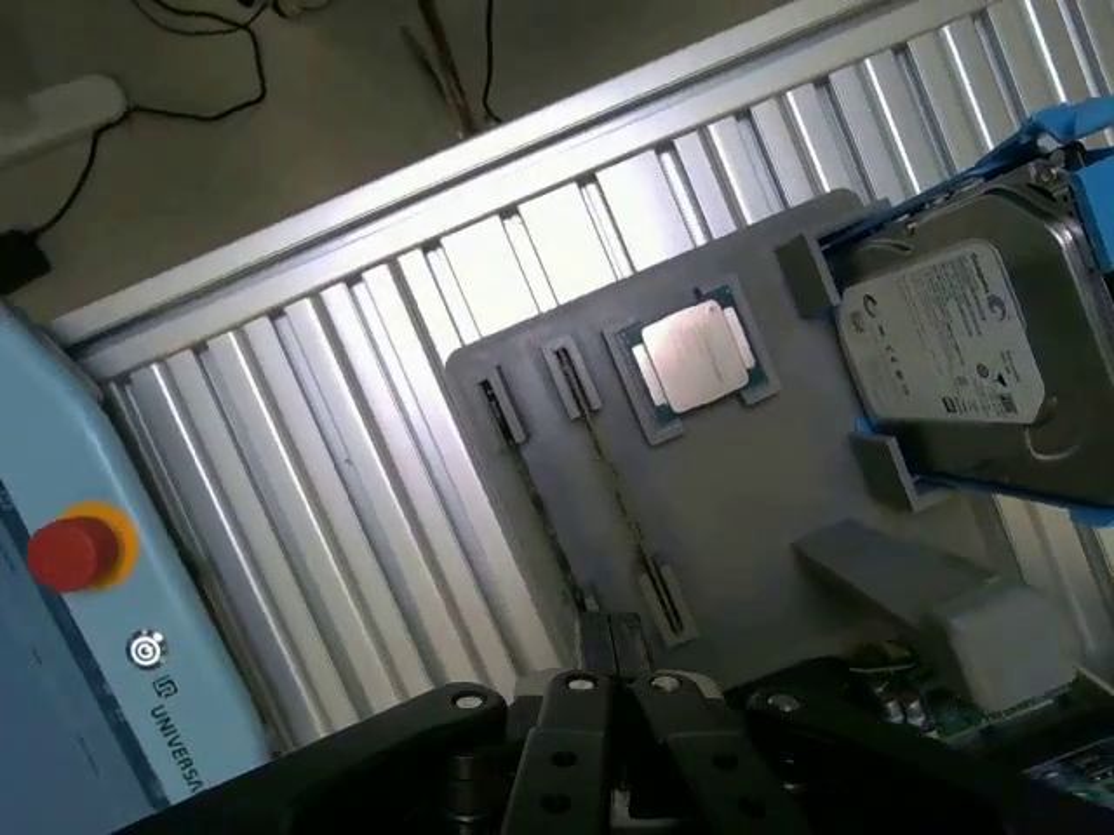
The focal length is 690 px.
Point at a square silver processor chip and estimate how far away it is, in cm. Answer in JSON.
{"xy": [697, 362], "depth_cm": 30.4}
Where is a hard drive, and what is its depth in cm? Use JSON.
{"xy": [966, 340], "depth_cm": 22.4}
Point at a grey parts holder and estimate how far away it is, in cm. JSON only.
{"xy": [751, 505], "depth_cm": 32.1}
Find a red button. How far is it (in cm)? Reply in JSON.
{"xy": [73, 552], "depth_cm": 26.7}
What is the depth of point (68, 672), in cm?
29.3
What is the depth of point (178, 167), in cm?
113.3
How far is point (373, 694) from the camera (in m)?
0.33
